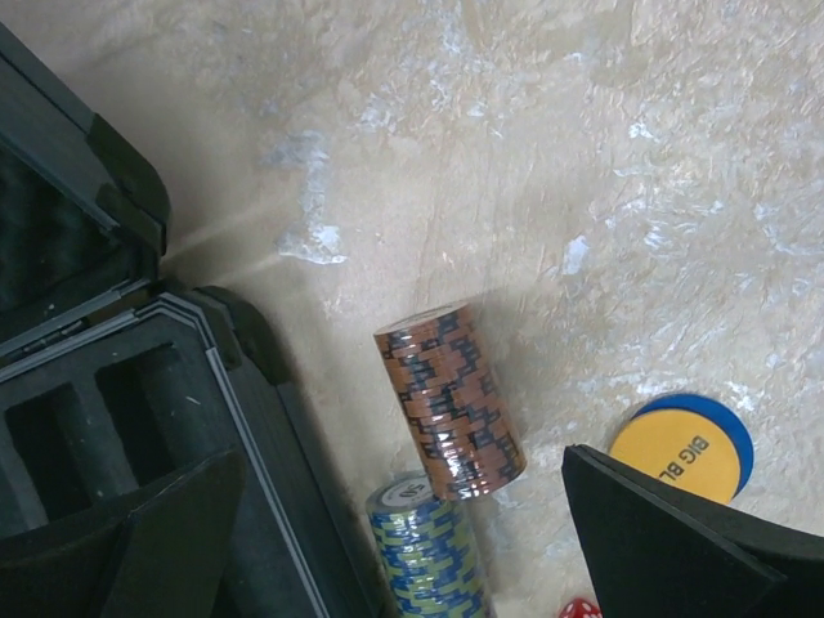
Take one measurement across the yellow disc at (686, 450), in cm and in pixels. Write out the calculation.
Real size ≈ 4.5 cm
Opposite edges: (627, 424), (740, 474)
Size in the image = √((740 − 627)² + (474 − 424)²) = 124 px
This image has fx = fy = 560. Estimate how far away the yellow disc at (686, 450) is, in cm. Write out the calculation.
Depth = focal length × real size ÷ size in the image = 560 × 4.5 ÷ 124 = 20.3 cm
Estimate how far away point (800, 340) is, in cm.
20.8
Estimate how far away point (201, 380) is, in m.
0.211
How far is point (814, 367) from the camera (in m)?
0.208
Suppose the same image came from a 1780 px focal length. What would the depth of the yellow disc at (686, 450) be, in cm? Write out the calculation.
Depth = focal length × real size ÷ size in the image = 1780 × 4.5 ÷ 124 = 64.6 cm
